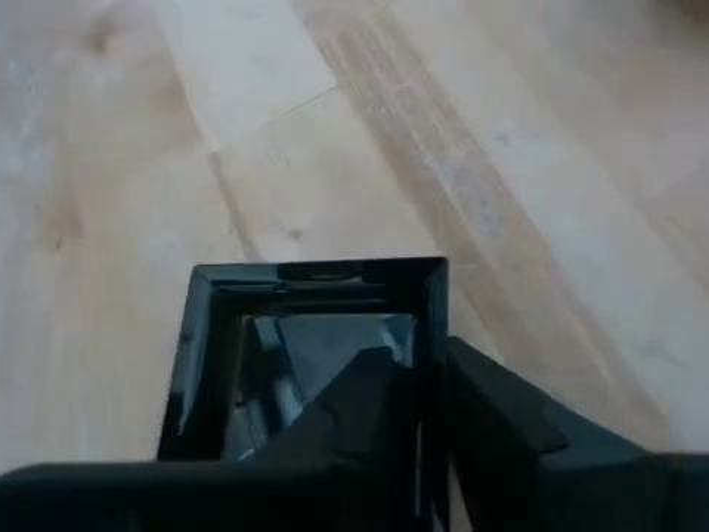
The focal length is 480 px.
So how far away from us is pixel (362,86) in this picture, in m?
0.145

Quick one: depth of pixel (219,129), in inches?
6.0

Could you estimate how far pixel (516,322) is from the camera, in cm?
10.7

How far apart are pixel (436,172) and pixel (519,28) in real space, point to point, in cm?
5.3

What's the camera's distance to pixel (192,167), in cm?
14.9

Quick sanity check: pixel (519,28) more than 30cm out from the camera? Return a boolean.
False

